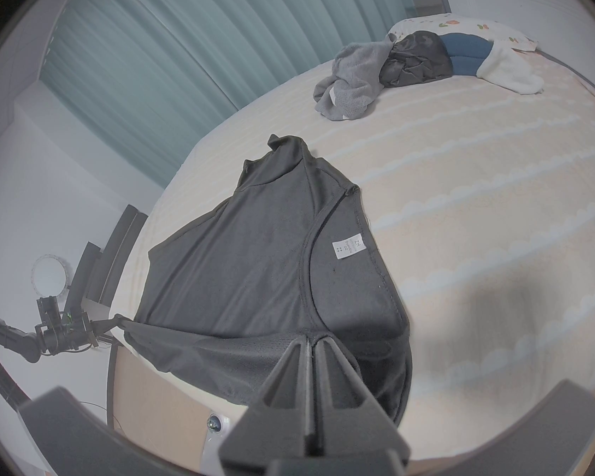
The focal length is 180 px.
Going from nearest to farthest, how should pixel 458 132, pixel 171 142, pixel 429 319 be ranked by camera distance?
pixel 429 319
pixel 458 132
pixel 171 142

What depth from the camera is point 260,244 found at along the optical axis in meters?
0.255

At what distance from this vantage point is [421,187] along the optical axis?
17.6 cm

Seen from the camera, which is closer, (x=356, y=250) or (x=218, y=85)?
(x=356, y=250)

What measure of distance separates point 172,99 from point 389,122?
198.5 cm

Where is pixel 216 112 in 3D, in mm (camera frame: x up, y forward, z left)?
(1135, 1393, 746)

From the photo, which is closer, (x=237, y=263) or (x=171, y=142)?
(x=237, y=263)

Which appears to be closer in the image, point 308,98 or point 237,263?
point 237,263

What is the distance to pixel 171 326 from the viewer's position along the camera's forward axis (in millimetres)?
273

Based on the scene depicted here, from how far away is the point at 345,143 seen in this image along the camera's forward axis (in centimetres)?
28.4

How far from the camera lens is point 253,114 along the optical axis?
2.545 feet

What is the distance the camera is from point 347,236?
0.639 ft

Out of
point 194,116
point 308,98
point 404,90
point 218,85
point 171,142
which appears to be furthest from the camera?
point 171,142

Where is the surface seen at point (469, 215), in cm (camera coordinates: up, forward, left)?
(2.4, 13.4, -16.6)

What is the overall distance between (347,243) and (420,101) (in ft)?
1.034

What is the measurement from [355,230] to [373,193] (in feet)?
0.179

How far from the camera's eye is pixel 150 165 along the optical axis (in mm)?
1937

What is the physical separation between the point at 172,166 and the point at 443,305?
269.1 cm

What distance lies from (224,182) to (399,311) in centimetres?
48.6

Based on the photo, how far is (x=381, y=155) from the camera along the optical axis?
0.755 ft

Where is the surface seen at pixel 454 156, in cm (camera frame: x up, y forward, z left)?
(10.2, 16.8, -19.1)

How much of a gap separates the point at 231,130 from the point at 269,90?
76.8 cm

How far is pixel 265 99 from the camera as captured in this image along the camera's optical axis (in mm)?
876
